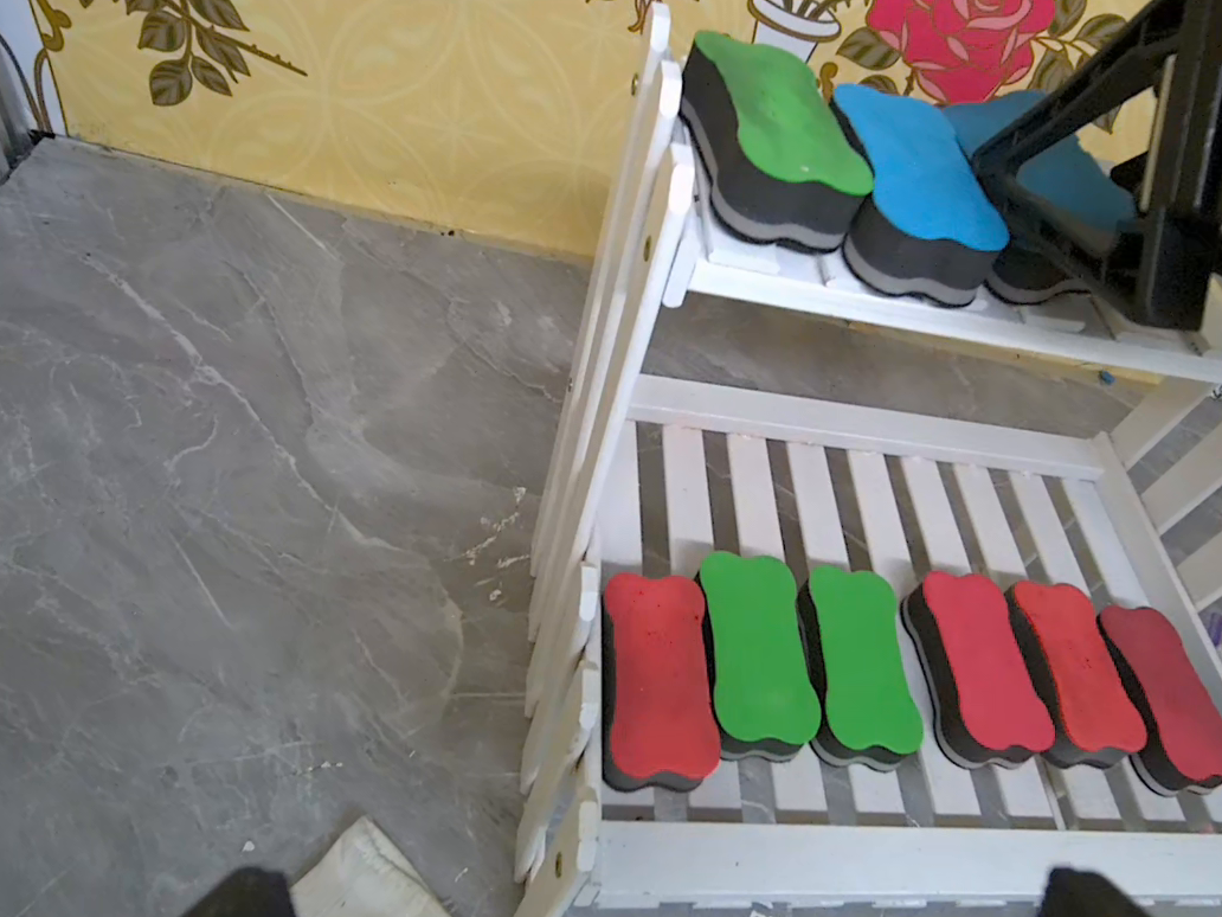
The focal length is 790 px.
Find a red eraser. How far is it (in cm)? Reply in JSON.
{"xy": [660, 726], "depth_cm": 26.0}
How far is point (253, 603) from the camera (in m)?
0.41
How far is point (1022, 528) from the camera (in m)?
0.40
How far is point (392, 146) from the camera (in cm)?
60.0
